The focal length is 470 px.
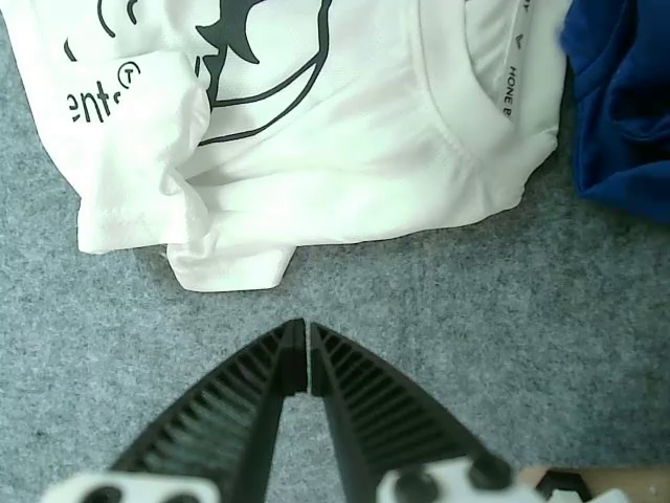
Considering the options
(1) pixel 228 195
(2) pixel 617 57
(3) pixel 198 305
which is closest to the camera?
(2) pixel 617 57

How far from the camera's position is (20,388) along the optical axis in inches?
10.99

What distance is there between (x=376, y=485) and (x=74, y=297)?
23.7 centimetres

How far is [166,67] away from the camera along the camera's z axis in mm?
194

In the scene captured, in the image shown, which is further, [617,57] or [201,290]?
[201,290]

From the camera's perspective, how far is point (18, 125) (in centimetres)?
25.2

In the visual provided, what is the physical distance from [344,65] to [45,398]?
250 millimetres

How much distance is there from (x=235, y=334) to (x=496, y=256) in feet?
0.44

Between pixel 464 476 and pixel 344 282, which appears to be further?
pixel 344 282

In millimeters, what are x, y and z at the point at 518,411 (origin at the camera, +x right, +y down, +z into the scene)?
(83, 71, 212)

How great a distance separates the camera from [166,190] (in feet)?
0.64

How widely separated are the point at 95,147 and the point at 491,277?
17.8 cm

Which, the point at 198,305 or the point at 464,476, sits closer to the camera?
the point at 464,476

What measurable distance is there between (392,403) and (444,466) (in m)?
0.02

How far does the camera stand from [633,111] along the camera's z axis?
17.6 centimetres

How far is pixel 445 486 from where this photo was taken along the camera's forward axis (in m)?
0.07

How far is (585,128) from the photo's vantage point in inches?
7.25

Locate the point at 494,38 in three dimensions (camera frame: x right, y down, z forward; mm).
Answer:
(62, -82, 183)

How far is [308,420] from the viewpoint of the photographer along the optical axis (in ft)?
0.79

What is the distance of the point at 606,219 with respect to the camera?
19.4 cm

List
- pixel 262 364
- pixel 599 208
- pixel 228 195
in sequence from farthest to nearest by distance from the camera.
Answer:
1. pixel 228 195
2. pixel 599 208
3. pixel 262 364

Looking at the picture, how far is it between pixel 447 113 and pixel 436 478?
0.14 m

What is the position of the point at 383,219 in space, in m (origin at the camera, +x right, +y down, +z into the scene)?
(0.021, -0.014, 0.197)
